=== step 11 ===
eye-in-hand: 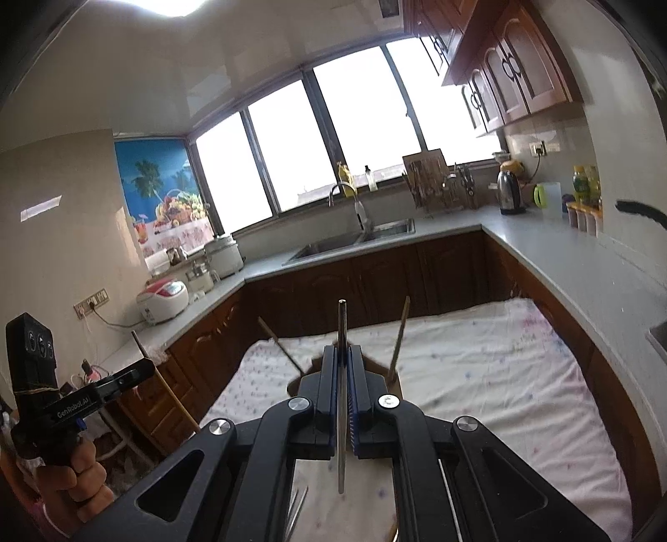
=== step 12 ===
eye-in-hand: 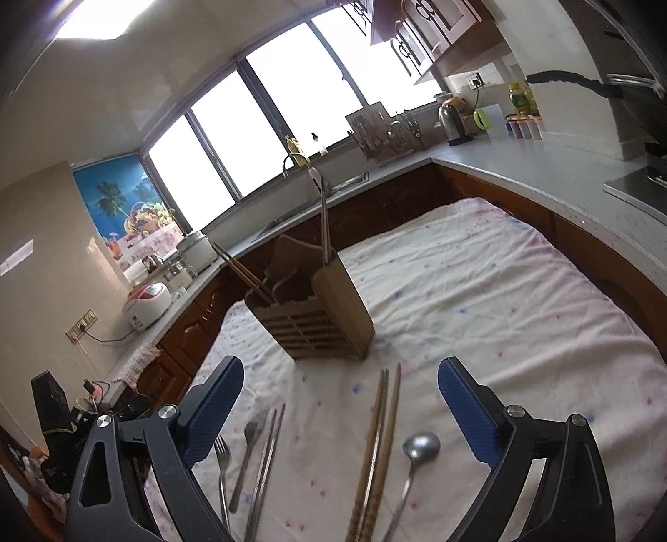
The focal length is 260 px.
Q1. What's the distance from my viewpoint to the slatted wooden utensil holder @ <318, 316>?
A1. The depth is 0.33 m.

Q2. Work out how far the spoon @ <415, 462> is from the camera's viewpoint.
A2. Around 0.19 m.

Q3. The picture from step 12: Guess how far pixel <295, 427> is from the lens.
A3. 0.30 m or so.

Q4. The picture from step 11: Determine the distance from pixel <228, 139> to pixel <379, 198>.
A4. Straight line: 1.53 m.

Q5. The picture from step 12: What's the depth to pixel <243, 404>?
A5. Depth: 0.38 m.

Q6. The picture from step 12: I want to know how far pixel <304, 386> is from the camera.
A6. Close to 0.36 m.

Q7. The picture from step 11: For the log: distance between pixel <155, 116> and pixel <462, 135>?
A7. Just about 2.43 m.

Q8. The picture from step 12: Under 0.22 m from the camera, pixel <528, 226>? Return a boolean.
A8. false

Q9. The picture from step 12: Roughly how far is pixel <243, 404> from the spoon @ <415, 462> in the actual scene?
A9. The distance is about 0.30 m.

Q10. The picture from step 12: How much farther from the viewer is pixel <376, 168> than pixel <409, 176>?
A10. It's 0.44 m deeper.

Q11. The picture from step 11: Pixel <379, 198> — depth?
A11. About 1.76 m.

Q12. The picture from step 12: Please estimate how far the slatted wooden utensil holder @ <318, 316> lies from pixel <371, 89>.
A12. About 1.99 m, straight-line.

